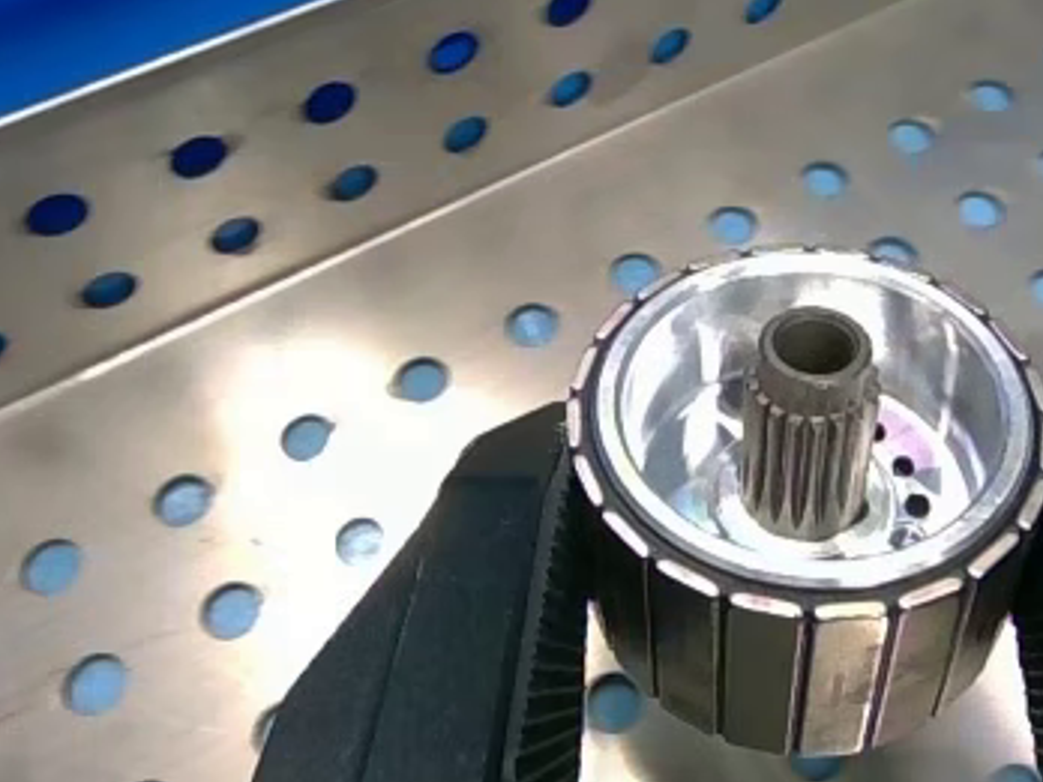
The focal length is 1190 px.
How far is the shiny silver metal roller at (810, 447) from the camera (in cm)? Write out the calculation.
Physical size ≈ 3.9 cm
Opposite edges: (810, 250), (810, 753)
Size in pixels = 753 − 250 = 503 px
Depth = focal length × physical size ÷ size in pixels = 1190 × 3.9 ÷ 503 = 9.2 cm
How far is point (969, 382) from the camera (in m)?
0.089
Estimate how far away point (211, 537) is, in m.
0.146
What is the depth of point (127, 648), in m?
0.139
